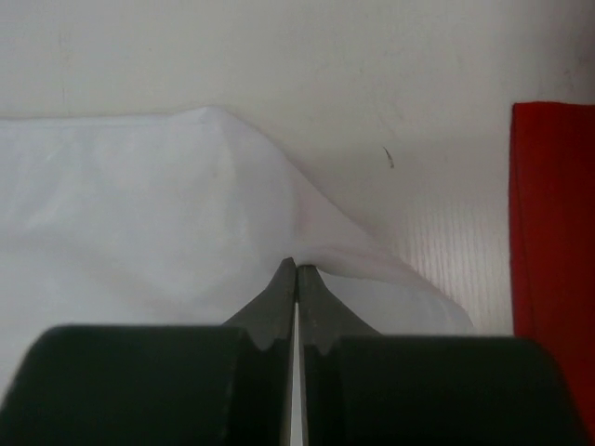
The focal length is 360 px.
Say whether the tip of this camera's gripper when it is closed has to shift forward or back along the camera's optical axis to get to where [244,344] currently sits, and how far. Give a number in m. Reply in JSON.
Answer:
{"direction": "back", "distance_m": 0.112}

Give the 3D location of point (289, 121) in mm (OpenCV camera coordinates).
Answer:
(-6, -67, 228)

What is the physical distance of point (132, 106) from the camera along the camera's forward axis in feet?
0.817

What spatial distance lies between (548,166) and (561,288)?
6.4 cm

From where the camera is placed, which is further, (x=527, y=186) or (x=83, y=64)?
(x=83, y=64)

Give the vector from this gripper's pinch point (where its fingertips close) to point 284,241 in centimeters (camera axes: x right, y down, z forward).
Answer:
(-0.7, -1.0, 6.9)

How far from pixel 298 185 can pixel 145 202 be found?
10.6cm

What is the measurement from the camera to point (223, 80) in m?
0.238

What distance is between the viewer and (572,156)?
0.620 feet

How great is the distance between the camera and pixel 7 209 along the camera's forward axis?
0.265 metres

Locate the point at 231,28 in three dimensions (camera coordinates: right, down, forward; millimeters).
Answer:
(-45, -132, 239)

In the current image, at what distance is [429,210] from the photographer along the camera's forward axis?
20.9 cm

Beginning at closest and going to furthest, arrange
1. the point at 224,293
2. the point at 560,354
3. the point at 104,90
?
the point at 560,354, the point at 224,293, the point at 104,90

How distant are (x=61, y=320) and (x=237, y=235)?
0.142 meters

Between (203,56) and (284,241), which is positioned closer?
(284,241)

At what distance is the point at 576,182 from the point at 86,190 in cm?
30.0

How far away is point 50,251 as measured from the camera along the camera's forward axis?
10.03 inches

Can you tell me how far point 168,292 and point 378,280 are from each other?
134mm

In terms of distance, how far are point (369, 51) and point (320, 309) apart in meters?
0.186

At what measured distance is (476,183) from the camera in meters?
0.205

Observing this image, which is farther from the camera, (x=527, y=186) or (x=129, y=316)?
(x=129, y=316)

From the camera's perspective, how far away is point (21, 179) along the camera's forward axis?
26.3 centimetres

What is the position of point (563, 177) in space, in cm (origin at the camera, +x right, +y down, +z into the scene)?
(13.9, -2.6, 18.9)

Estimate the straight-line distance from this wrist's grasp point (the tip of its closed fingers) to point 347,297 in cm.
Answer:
7.4

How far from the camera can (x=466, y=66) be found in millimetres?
210

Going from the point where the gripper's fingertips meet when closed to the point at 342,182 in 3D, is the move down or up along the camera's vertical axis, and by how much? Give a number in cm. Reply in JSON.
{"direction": "up", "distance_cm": 4.5}

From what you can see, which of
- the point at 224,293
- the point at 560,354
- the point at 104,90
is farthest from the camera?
the point at 104,90
